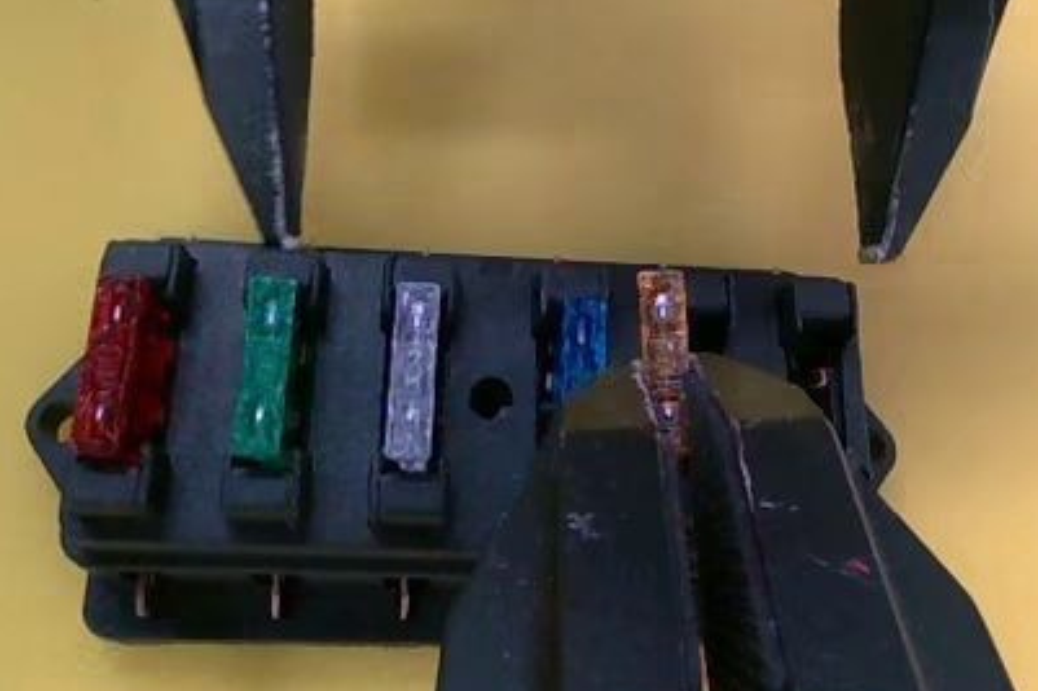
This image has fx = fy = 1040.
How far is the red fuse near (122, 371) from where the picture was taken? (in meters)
0.114 meters
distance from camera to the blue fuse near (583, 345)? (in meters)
0.123 meters
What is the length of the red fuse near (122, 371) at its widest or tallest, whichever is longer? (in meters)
0.021 meters
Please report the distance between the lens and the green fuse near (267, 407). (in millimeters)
116 millimeters
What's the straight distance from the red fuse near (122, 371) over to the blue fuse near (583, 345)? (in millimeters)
52 millimeters
